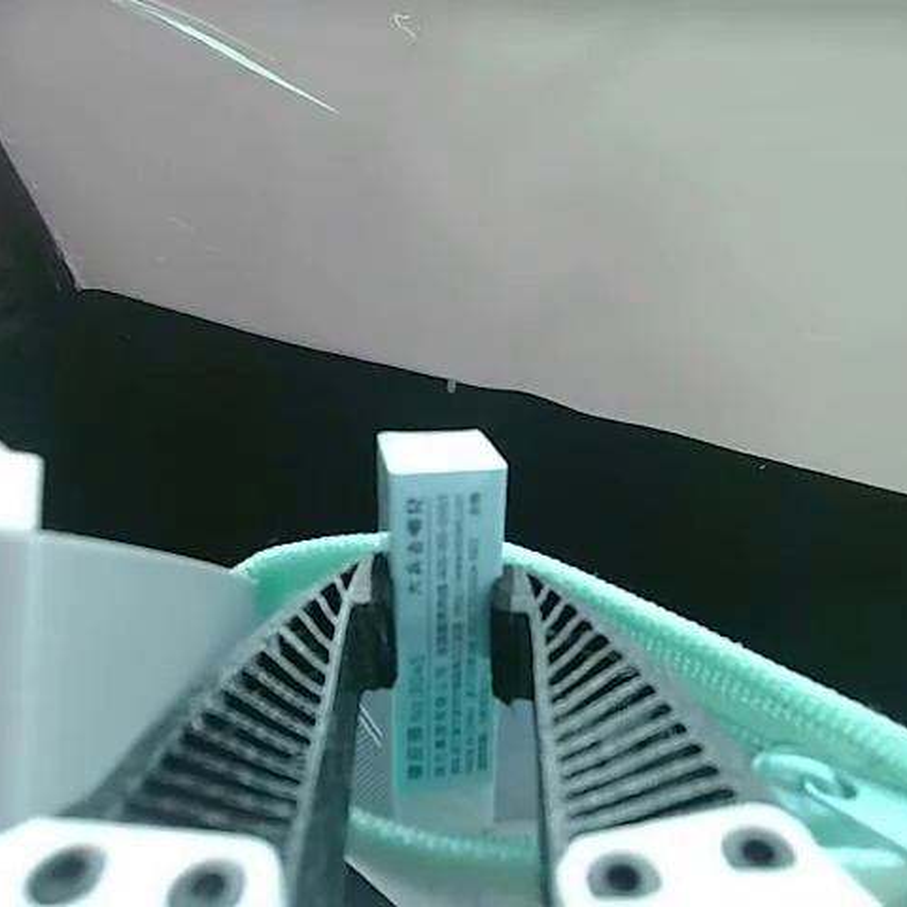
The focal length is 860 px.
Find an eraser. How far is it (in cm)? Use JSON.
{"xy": [439, 494], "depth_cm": 12.8}
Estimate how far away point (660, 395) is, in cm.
44.4
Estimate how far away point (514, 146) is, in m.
0.377
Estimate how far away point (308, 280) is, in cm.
52.4
